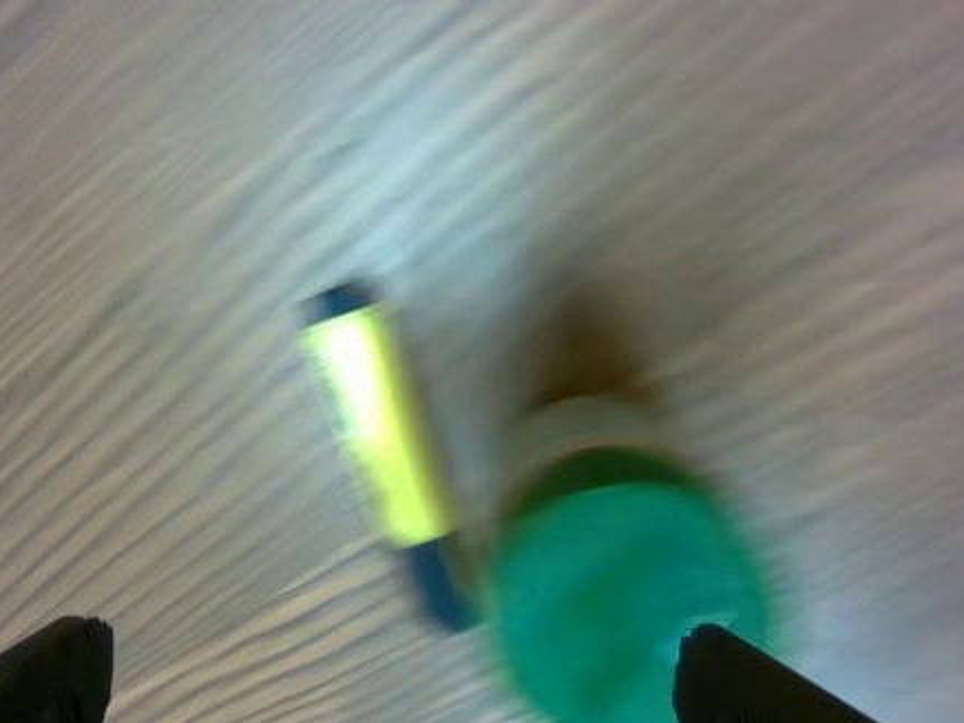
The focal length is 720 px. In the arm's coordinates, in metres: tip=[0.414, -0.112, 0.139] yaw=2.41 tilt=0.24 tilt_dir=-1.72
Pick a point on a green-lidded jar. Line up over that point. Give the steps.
Green-lidded jar: pixel (626, 567)
Where the gripper would land: (457, 400)
Gap right in the picture: about 0.042 m
Gap up in the picture: about -0.015 m
Picture right, in the arm's axes = (cos(yaw), sin(yaw)) = (cos(2.41), sin(2.41)) = (-0.744, 0.668)
Picture up, in the arm's axes = (-sin(yaw), cos(yaw)) = (-0.668, -0.744)
Move = gap right * picture right + gap up * picture up = 0.042 * (-0.744, 0.668) + (-0.015) * (-0.668, -0.744) = (-0.021, 0.039) m
New position = tip + move = (0.414, -0.112) + (-0.021, 0.039) = (0.393, -0.073) m
Length of the move = sqrt((-0.021)^2 + 0.039^2) = 0.044 m
Lined up before the move (within 0.02 m)? 0.044 >= 0.02, so no
